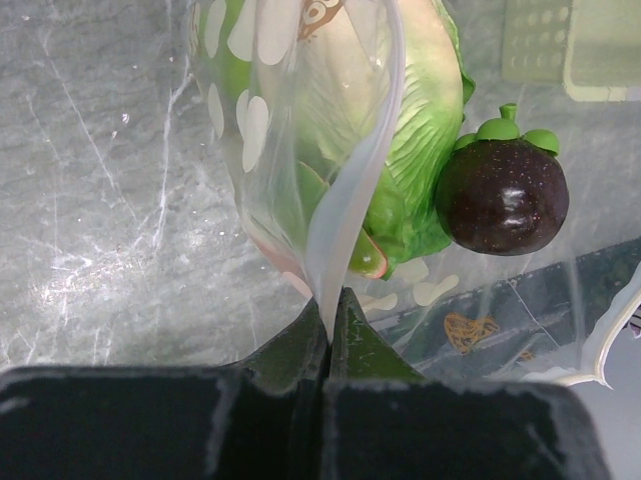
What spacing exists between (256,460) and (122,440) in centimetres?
1.6

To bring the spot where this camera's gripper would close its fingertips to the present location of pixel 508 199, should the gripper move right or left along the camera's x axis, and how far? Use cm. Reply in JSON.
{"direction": "right", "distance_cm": 7.8}

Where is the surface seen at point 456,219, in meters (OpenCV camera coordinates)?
(0.065, -0.010, 0.203)

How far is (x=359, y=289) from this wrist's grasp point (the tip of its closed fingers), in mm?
246

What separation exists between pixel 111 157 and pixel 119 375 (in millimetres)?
301

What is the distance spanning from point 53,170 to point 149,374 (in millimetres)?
309

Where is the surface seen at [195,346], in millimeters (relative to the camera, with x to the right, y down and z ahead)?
(-102, 88, 366)

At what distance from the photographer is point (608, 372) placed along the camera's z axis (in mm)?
555

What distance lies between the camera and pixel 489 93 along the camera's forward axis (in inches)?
14.54

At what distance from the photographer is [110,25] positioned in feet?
0.914

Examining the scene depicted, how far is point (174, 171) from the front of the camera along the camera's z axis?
1.040 feet

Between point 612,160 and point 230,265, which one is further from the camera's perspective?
point 612,160

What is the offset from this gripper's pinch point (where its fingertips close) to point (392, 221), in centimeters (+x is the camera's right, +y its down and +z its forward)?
(2.5, -2.6, 3.8)

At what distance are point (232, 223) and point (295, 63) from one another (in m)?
0.208

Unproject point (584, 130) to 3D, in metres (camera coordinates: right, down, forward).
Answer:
(0.267, -0.111, 0.414)

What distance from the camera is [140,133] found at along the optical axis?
0.303 metres

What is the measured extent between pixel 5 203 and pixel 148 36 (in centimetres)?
14.2

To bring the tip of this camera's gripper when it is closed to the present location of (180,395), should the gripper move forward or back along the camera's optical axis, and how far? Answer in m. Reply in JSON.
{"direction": "back", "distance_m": 0.115}

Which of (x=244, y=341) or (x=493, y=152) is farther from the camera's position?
(x=244, y=341)

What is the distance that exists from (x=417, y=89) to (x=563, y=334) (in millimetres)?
448

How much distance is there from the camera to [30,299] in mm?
317

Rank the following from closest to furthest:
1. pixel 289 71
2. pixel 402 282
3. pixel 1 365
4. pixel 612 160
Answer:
pixel 289 71 → pixel 1 365 → pixel 402 282 → pixel 612 160

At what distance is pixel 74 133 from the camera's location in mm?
292

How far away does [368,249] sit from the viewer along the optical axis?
0.164m

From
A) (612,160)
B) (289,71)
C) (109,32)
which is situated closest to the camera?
(289,71)

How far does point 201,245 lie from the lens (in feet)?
1.114

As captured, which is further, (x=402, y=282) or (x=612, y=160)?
(x=612, y=160)
